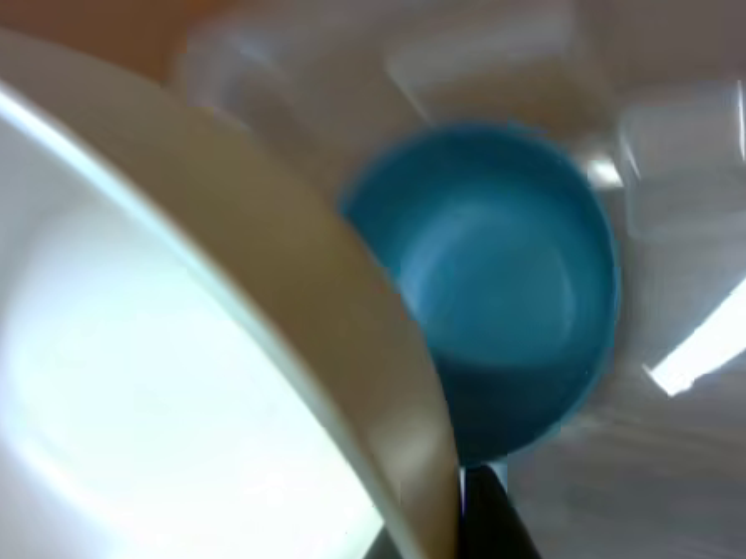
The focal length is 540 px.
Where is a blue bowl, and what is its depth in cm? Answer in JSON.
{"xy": [478, 216], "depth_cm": 30.7}
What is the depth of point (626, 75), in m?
0.304
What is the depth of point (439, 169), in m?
0.296
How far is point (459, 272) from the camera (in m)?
0.313
